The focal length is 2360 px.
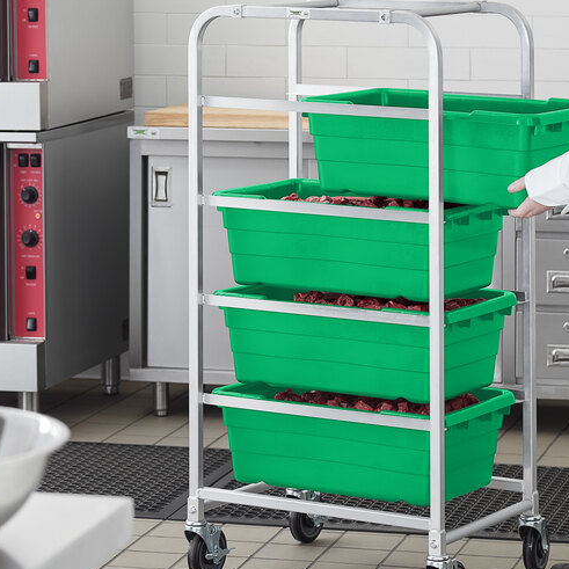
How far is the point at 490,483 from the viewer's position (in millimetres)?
5944

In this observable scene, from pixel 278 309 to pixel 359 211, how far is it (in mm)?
358

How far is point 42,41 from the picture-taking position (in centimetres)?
777

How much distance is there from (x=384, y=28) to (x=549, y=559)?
3296mm

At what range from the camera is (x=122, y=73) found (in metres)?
8.92

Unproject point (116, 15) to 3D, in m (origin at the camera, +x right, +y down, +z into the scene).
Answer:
(-0.62, -1.00, 8.75)

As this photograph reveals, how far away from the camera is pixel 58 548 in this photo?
2523 millimetres

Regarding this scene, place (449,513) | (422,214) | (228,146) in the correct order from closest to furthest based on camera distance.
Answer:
(422,214) < (449,513) < (228,146)

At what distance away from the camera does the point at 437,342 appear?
17.3 ft

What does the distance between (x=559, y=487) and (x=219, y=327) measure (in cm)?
169

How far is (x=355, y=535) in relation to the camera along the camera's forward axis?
638cm

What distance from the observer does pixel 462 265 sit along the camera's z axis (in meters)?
5.54

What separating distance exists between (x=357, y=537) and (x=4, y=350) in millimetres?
1926

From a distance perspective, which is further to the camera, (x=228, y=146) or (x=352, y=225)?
(x=228, y=146)

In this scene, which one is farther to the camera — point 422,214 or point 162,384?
point 162,384

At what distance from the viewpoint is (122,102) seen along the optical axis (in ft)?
29.3

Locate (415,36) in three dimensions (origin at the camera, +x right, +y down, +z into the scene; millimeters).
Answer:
(489, -927, 8802)

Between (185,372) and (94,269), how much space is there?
56 centimetres

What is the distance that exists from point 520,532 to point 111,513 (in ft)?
10.8

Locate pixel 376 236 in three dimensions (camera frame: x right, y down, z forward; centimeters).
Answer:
(21, -11, 543)

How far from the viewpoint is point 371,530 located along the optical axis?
6445 millimetres

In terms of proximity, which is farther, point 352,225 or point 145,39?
point 145,39

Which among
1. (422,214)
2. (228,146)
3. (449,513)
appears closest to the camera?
(422,214)
